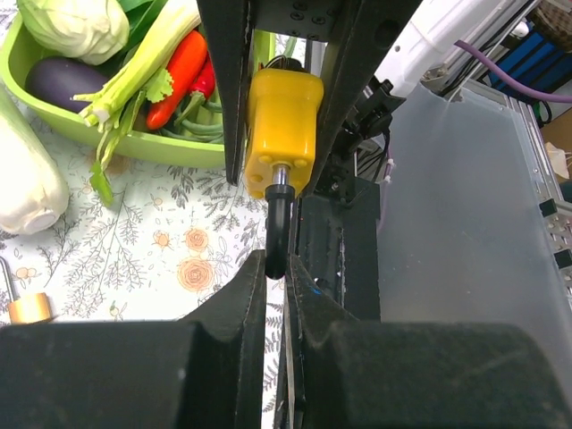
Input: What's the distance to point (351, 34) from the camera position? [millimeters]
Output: Approx. 117 mm.
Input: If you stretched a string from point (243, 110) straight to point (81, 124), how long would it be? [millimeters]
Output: Approx. 270 mm.
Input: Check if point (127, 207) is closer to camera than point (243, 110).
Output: No.
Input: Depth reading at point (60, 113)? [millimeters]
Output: Approx. 331 mm.
